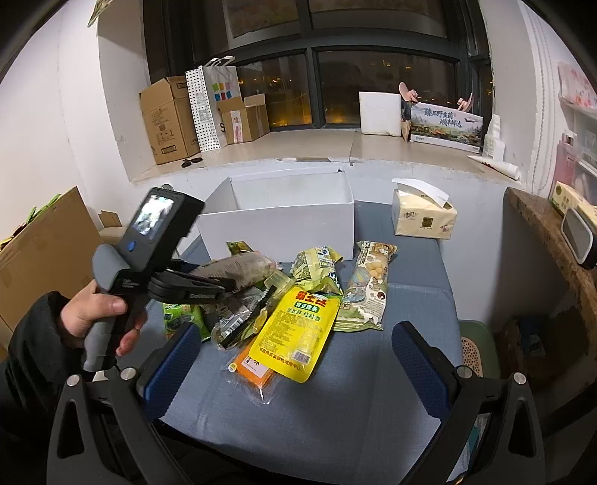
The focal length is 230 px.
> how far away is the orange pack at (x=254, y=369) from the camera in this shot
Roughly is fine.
approximately 26 centimetres
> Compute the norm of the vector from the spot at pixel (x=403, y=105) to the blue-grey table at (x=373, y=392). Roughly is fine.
approximately 90 centimetres
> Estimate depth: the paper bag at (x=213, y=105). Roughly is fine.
approximately 76 centimetres
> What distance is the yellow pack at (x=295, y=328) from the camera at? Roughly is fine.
approximately 28 centimetres
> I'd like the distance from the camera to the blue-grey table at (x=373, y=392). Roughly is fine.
approximately 23 centimetres
